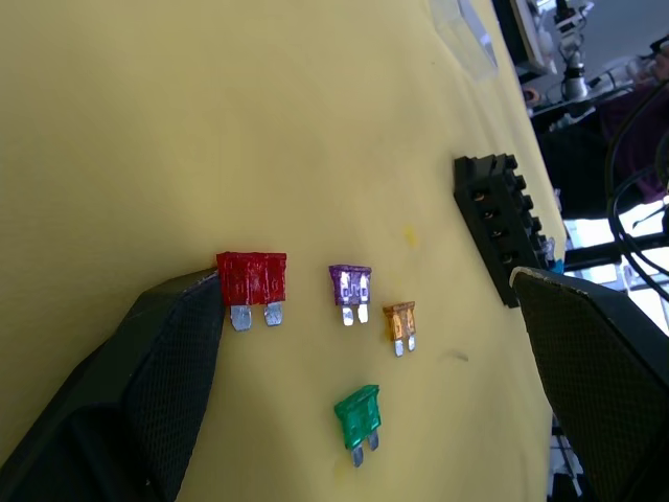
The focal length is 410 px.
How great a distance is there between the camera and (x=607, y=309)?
70mm

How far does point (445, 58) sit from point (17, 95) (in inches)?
11.91

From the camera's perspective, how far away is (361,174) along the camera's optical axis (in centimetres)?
16.5

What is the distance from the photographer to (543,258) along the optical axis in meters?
0.252

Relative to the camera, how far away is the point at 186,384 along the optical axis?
72 millimetres

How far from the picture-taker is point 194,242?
0.097 m

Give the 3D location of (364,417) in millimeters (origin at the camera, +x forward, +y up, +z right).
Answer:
(121, -50, 9)

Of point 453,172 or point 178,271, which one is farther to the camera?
point 453,172

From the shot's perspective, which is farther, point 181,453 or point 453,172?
point 453,172

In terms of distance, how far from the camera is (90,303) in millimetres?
76

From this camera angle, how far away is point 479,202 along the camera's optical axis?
0.243 meters

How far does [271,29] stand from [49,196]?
0.100 metres

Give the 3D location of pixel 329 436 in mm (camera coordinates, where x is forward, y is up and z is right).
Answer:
(115, -53, -1)

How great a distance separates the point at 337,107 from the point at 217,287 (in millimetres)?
102

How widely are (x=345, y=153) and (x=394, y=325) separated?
0.068 meters

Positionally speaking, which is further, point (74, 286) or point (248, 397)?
point (248, 397)

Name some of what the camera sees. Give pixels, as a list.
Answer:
- clear cover [464,36]

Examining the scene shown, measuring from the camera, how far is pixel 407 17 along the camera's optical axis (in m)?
0.267
